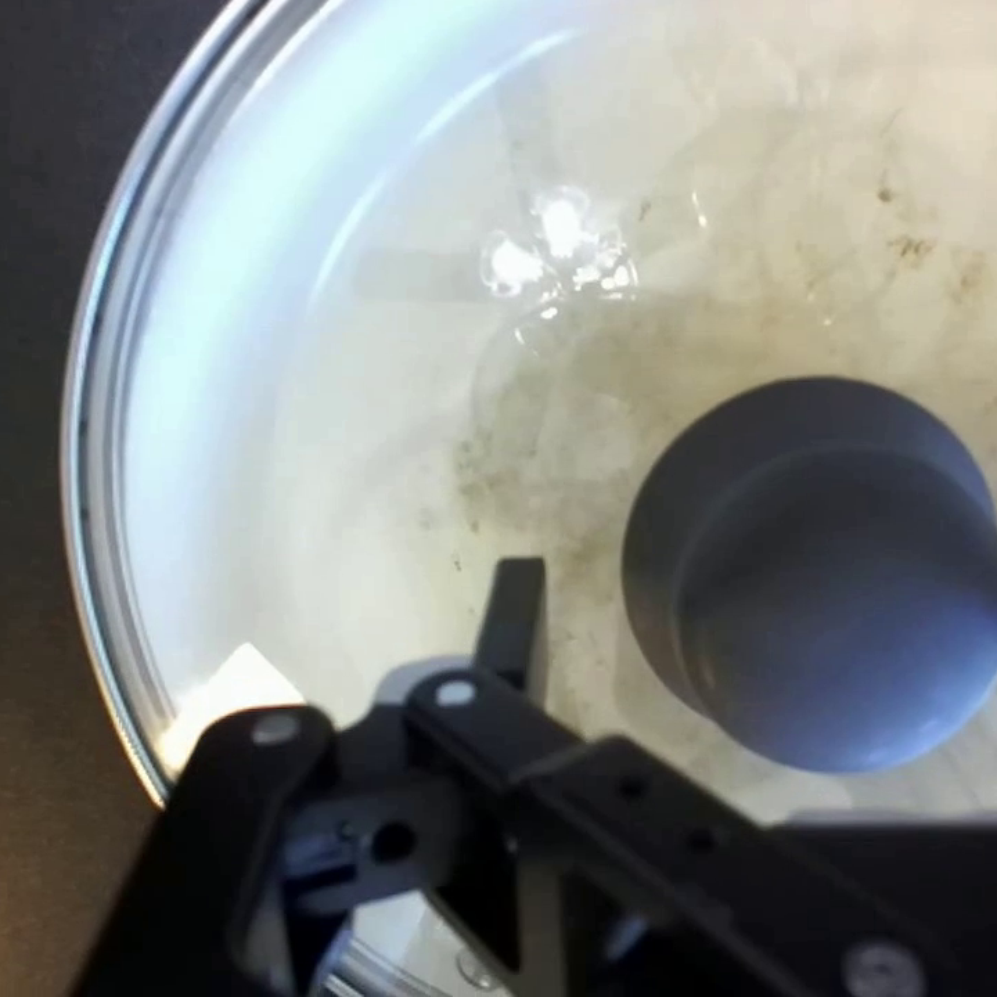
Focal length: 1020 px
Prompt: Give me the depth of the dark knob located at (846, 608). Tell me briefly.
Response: 15.2 cm or so.

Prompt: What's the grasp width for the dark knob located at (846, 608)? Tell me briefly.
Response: roughly 6.3 cm

